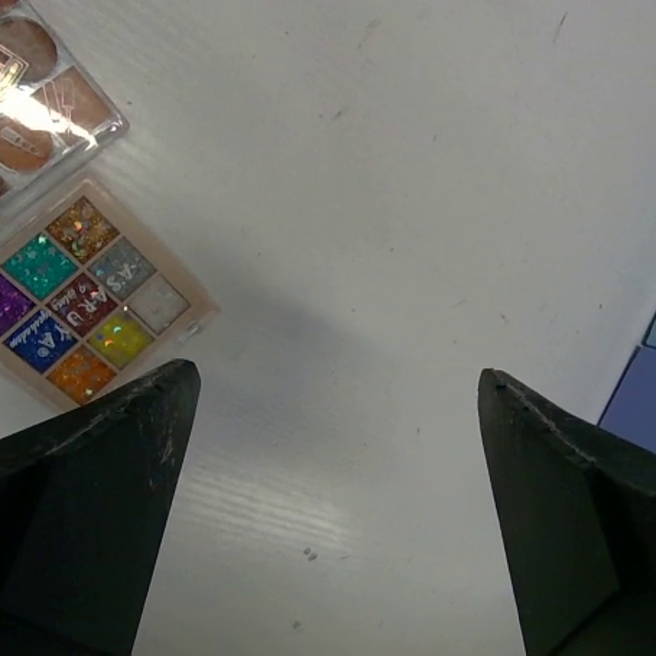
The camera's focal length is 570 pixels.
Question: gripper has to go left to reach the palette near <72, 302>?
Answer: yep

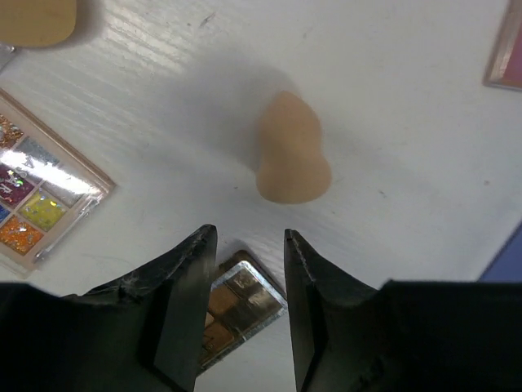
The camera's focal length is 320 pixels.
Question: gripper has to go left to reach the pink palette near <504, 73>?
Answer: nope

